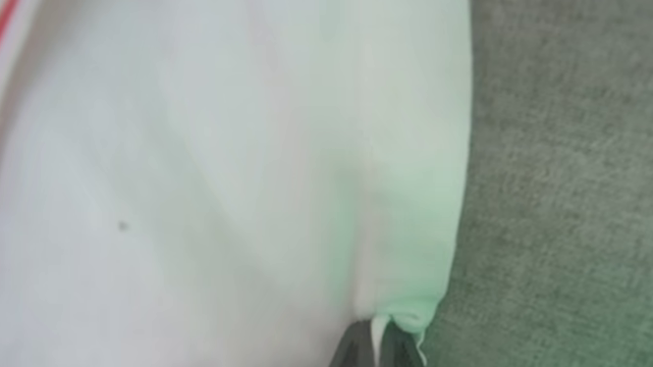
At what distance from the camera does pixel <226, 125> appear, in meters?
I'd estimate 0.09 meters.
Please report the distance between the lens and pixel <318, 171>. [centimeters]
Pixel <318, 171> sits about 8 centimeters away.
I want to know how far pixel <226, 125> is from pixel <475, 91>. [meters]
roughly 0.04 meters
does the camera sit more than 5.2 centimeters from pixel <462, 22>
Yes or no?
Yes.
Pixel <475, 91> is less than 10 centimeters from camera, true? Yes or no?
Yes.
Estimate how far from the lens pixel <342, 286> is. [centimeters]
8 centimeters or so.
